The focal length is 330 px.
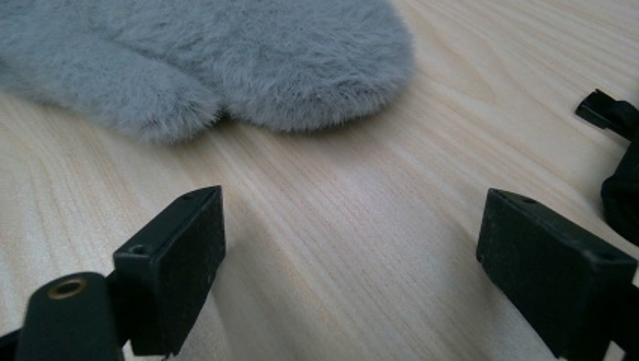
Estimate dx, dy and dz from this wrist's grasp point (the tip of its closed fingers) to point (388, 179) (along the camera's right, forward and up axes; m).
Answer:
(0.016, 0.003, 0.007)

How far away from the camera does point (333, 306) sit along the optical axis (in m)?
0.095

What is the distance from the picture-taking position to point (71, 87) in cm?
11.4

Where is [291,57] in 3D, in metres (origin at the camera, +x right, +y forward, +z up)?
(-0.010, 0.114, 0.043)

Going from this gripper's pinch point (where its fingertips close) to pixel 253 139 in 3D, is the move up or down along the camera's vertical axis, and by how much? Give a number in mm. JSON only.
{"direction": "up", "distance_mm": 22}

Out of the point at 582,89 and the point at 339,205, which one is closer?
the point at 339,205

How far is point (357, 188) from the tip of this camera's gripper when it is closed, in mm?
6

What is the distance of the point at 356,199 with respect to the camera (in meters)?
0.112

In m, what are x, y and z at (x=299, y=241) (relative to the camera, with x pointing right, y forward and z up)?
(-0.006, 0.105, -0.020)

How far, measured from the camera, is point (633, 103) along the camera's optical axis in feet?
0.434

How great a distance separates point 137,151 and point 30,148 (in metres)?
0.041

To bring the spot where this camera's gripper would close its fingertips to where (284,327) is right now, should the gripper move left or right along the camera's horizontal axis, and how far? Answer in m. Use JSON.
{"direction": "left", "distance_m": 0.019}

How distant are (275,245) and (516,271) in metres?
0.066

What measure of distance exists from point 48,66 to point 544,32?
210 mm

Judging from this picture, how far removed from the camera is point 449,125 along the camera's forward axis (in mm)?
127

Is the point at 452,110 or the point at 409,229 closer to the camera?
the point at 409,229

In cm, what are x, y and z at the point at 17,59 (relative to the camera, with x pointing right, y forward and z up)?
(-11.1, 12.0, 4.5)

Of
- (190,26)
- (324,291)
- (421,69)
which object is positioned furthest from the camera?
(421,69)

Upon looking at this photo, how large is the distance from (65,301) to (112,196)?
0.072 metres

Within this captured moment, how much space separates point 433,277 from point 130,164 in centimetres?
11.1

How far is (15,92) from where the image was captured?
0.429 feet

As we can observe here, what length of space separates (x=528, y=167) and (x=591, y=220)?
0.083 feet

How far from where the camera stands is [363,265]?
10.1 centimetres

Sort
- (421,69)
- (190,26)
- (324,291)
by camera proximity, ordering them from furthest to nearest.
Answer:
1. (421,69)
2. (190,26)
3. (324,291)

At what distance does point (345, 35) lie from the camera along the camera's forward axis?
11.9cm

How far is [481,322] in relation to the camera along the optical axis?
0.304 ft
